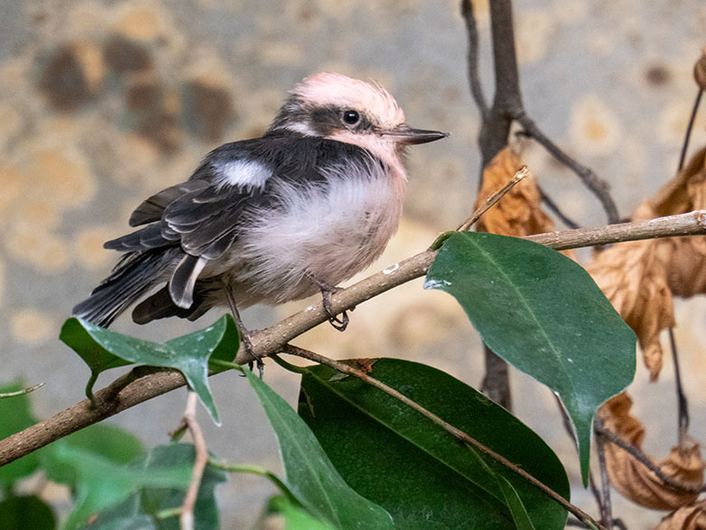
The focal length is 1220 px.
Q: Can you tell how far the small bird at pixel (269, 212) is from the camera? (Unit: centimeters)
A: 38.6 cm
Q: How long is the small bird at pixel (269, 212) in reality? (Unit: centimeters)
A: 12.7 cm
